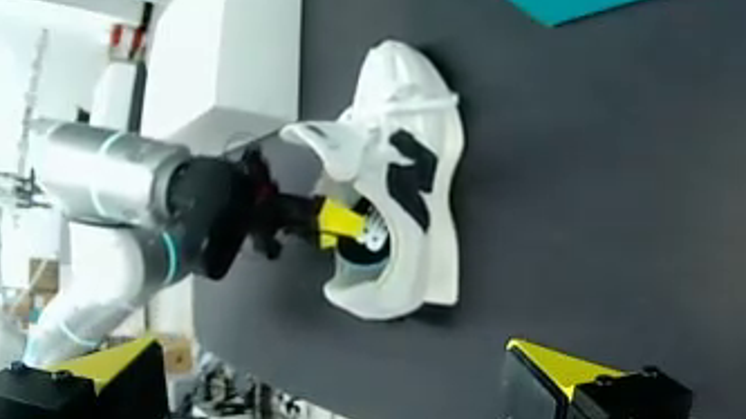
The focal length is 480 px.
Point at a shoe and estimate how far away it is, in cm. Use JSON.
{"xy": [390, 155], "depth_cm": 43.1}
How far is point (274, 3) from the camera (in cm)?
70.5
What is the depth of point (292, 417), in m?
1.881
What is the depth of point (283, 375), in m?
0.666
